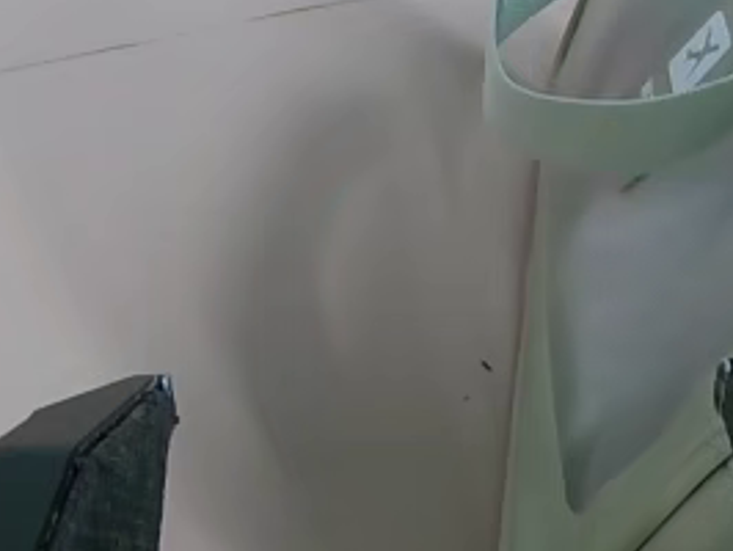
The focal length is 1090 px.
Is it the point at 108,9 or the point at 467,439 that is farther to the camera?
the point at 108,9

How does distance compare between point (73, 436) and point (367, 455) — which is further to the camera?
point (367, 455)

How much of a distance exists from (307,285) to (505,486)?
0.232 ft

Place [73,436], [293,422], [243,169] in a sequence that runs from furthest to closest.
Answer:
[243,169]
[293,422]
[73,436]

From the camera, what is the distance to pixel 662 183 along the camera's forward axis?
22.7 cm

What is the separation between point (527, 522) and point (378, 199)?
117mm

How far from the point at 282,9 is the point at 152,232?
129 mm

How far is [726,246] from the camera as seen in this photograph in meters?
0.204

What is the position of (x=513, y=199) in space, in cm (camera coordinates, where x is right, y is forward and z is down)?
(4.5, 33.4, -2.3)

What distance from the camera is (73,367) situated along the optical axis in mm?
228

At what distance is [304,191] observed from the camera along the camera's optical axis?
300 mm

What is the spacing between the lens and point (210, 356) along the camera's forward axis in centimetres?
24.4

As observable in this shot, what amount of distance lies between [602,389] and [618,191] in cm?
4.5

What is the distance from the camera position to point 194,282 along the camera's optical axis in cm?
25.9

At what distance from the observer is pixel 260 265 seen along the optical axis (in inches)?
10.68

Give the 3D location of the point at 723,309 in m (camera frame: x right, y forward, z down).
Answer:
(0.066, 0.199, 0.006)

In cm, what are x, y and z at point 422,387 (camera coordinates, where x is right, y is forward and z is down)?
(1.4, 26.0, 2.7)

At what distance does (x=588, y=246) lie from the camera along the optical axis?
0.241m

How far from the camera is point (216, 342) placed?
0.811 feet

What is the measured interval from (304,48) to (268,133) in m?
0.053

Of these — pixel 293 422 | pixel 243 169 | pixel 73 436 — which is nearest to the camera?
pixel 73 436

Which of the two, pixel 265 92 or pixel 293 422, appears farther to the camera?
pixel 265 92
